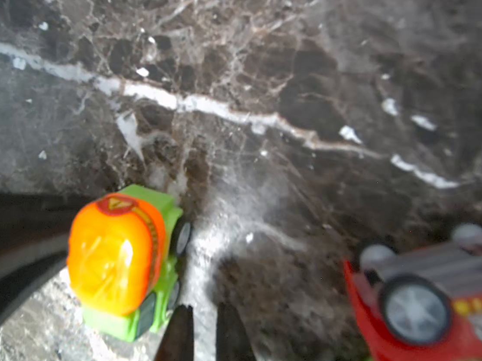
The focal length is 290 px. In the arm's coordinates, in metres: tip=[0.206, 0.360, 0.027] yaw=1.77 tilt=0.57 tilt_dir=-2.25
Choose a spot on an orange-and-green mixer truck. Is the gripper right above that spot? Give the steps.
Orange-and-green mixer truck: at (117, 264)
Spot straight below the gripper: (201, 315)
Offset right in the image ≈ -0.015 m
Offset up in the image ≈ 0.022 m
Image right, in the arm's axes = (cos(yaw), sin(yaw)) = (cos(1.77), sin(1.77)) = (-0.198, 0.980)
Image up, in the arm's axes = (-sin(yaw), cos(yaw)) = (-0.980, -0.198)
Move = offset right * image right + offset up * image up = -0.015 * (-0.198, 0.980) + 0.022 * (-0.980, -0.198) = (-0.019, -0.019) m
New position = tip + move = (0.206, 0.360) + (-0.019, -0.019) = (0.187, 0.341) m
Distance to move = sqrt((-0.019)^2 + (-0.019)^2) = 0.027 m
Lined up (within 0.02 m)? 0.027 >= 0.02, so no
